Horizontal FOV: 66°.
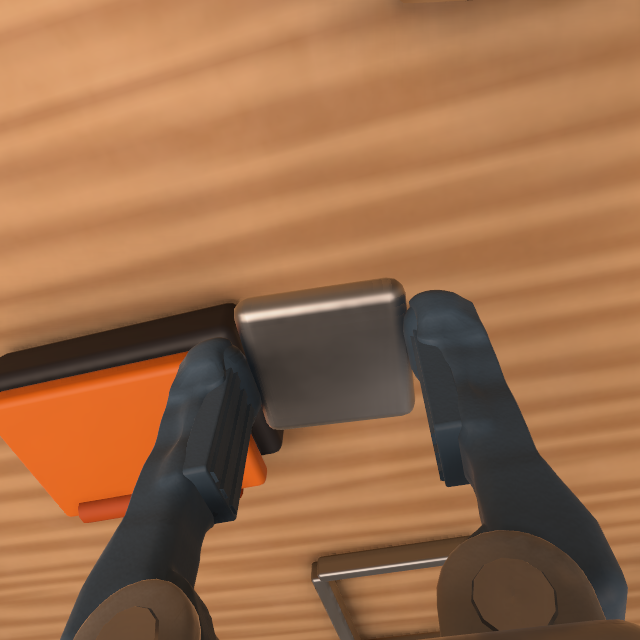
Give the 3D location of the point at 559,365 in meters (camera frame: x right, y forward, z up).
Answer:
(0.131, 0.271, -0.025)

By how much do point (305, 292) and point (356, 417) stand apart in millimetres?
37

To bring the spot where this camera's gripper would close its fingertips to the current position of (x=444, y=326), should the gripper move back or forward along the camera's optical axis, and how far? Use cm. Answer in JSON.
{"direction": "back", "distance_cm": 2.0}

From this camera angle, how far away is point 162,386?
227 mm

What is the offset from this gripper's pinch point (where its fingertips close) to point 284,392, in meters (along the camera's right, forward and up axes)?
(-0.011, 0.001, -0.009)

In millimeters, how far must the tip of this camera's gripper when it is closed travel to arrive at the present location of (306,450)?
201

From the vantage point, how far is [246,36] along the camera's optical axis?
191 mm

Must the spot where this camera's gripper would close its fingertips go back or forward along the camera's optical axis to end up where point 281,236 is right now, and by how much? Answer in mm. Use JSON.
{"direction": "forward", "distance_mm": 111}

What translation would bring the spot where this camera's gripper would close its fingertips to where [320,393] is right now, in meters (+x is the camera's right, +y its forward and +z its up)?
(-0.002, 0.001, -0.010)

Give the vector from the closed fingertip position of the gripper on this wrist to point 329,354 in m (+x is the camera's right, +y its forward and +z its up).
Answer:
(0.000, -0.006, 0.001)

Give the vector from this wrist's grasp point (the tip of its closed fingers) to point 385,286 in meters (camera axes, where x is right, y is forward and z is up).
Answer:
(0.012, -0.014, 0.016)

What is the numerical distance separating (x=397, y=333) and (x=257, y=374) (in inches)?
1.39

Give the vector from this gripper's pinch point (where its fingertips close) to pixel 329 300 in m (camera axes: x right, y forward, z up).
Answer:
(0.000, -0.013, 0.013)

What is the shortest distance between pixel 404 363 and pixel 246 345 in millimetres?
38

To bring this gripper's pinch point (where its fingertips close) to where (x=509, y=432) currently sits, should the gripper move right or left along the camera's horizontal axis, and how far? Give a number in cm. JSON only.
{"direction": "right", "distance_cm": 2.8}

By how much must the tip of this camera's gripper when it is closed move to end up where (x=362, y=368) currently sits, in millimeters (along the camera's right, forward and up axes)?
(8, -4, -3)

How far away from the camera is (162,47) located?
0.193 m

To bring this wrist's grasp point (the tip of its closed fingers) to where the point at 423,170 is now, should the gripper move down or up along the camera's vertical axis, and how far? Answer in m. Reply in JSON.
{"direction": "up", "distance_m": 0.074}

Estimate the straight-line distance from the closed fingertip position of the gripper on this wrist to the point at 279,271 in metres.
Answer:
0.127

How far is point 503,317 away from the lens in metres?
0.255
